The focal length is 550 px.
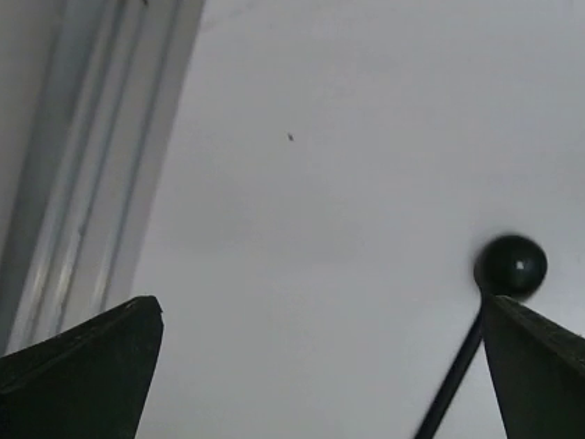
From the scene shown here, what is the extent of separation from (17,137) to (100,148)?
0.303 feet

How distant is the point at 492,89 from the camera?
1.326ft

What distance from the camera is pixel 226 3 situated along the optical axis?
0.46 metres

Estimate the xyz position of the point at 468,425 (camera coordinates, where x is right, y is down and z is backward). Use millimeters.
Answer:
(113, 132, -333)

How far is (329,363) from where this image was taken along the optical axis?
1.178ft

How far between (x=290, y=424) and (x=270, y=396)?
0.02m

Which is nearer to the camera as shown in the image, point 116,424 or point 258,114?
point 116,424

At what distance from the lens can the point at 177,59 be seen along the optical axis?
0.47 metres

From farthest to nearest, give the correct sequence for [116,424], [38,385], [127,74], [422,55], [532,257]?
[127,74], [422,55], [532,257], [116,424], [38,385]

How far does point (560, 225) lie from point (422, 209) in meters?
0.10

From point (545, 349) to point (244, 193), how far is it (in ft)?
1.06

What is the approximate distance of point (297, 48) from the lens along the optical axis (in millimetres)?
440

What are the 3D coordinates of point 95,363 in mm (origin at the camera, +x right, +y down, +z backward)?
(-40, 30, -114)

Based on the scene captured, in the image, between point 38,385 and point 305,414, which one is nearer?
point 38,385

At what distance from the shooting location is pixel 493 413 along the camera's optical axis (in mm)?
333

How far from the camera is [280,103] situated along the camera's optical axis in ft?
1.40

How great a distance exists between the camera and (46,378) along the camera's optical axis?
96mm

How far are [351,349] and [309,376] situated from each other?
33 millimetres

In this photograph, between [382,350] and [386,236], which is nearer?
[382,350]

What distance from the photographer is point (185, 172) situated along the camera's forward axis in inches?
16.56

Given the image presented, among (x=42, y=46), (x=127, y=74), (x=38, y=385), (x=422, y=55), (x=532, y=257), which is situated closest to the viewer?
(x=38, y=385)

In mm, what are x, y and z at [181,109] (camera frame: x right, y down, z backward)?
(-85, -85, -438)

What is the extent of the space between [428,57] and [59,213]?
31.6cm
